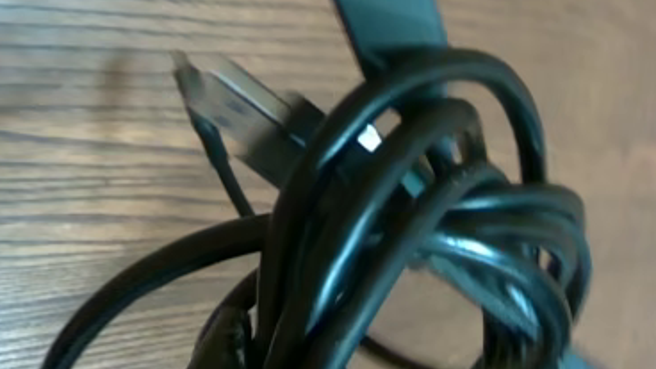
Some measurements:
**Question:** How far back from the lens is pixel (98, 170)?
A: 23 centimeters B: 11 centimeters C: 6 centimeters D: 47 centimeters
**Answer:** A

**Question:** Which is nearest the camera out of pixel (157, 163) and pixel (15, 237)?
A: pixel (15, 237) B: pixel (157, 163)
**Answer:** A

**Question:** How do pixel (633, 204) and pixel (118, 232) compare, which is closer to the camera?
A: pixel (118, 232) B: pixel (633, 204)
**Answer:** A

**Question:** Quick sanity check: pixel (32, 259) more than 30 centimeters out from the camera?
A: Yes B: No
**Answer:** B

